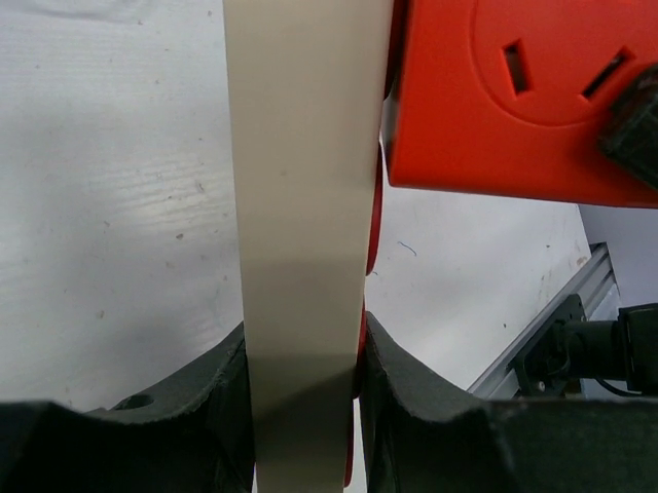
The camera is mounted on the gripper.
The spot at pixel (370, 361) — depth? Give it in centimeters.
about 9.9 centimeters
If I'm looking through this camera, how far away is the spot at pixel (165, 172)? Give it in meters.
about 0.198 meters
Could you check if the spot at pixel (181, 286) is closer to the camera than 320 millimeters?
yes
